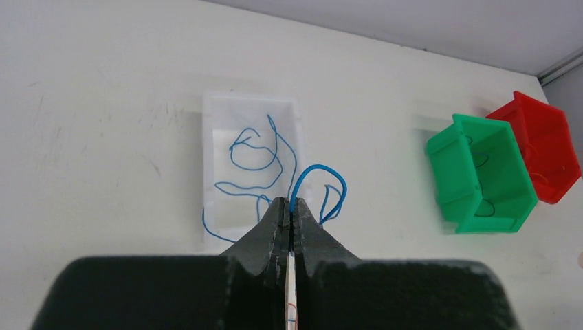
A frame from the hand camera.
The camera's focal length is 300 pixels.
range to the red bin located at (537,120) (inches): 22
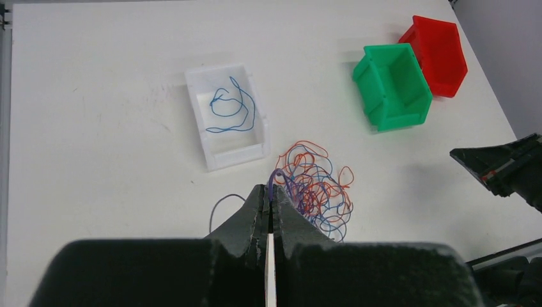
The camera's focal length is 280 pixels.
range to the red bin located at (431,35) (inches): 27
